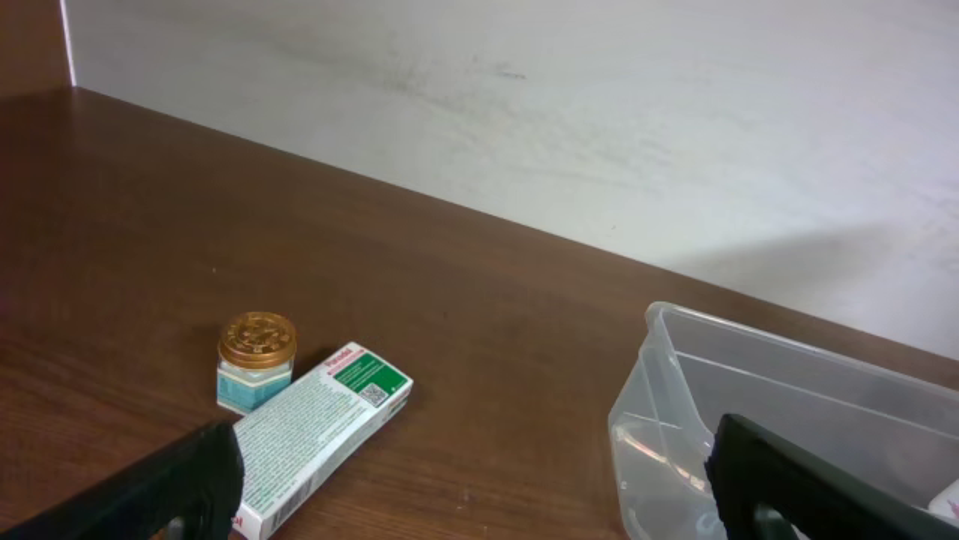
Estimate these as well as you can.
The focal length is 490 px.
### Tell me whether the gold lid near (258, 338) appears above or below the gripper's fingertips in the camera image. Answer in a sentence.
In the camera image, the gold lid near (258, 338) is above the gripper's fingertips.

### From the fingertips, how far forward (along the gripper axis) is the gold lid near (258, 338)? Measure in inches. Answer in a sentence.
Along the tool axis, the gold lid near (258, 338) sits beyond the tool tip by 6.0 inches.

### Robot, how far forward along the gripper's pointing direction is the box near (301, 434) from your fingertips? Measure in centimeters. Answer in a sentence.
To be level with the box near (301, 434), the gripper must still advance 11.5 centimeters.

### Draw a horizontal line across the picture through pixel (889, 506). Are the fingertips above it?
Yes.

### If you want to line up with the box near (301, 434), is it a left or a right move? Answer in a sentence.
Compared with the jaws, the box near (301, 434) is off to the left.

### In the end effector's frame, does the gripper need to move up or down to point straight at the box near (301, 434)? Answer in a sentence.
In the gripper frame, the vertical direction toward the box near (301, 434) is down.

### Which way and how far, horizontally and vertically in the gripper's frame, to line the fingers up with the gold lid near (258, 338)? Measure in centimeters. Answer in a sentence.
In gripper coordinates, pointing the fingers straight at the gold lid near (258, 338) calls for a shift of 12.2 centimeters to the left and 7.8 centimeters down.

